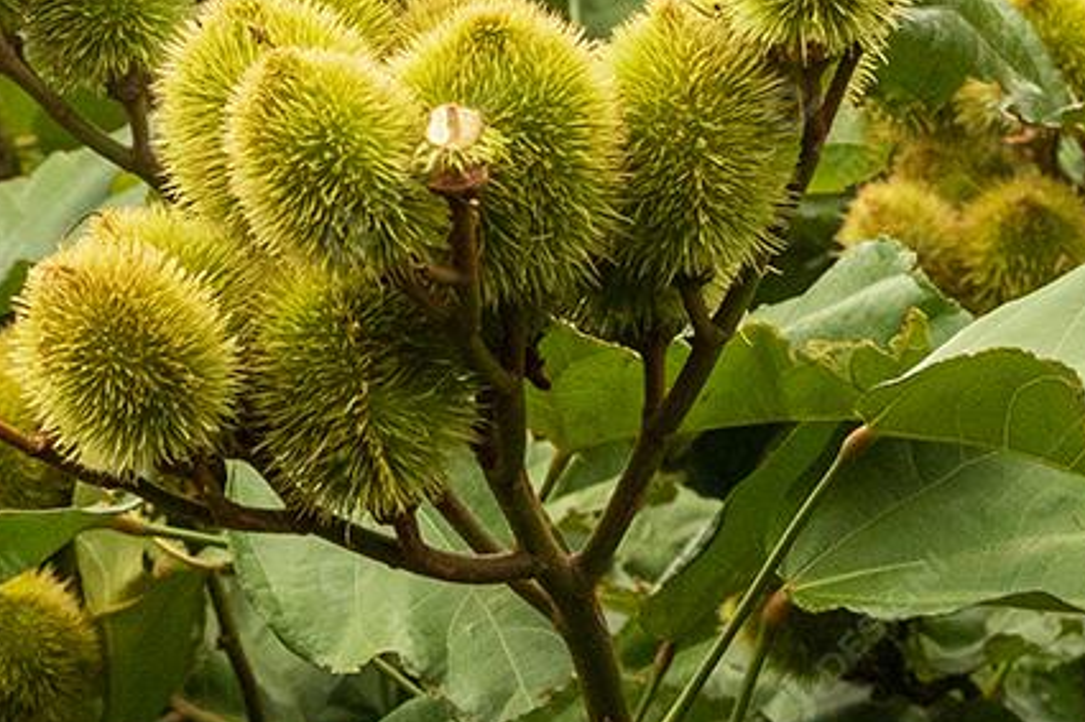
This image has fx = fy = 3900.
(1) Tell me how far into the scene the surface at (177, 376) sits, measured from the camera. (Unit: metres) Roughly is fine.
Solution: The distance between the lens and the surface at (177, 376) is 0.61 metres.
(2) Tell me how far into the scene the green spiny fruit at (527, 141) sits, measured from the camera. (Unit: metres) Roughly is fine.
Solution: The distance between the lens and the green spiny fruit at (527, 141) is 0.59 metres.
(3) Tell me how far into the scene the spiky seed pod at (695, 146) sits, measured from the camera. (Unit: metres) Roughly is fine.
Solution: The distance between the lens and the spiky seed pod at (695, 146) is 0.60 metres.
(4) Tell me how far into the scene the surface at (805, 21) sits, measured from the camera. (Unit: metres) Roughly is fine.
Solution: The distance between the lens and the surface at (805, 21) is 0.61 metres.
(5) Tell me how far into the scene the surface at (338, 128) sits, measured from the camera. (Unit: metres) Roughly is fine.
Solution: The distance between the lens and the surface at (338, 128) is 0.58 metres.
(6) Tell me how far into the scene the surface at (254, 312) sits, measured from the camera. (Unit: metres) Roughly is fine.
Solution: The distance between the lens and the surface at (254, 312) is 0.63 metres.
